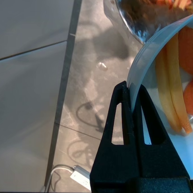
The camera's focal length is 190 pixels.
the point at column 38, row 127 depth estimate = 53.0 centimetres
the point at column 33, row 130 → the point at column 93, row 38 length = 33.0 centimetres
additional distance the point at column 76, row 105 beyond the point at column 17, row 35 = 39.4 centimetres
the point at column 33, row 130 z-depth = 51.1 centimetres
the point at column 76, row 105 → the point at column 38, row 127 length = 20.7 centimetres
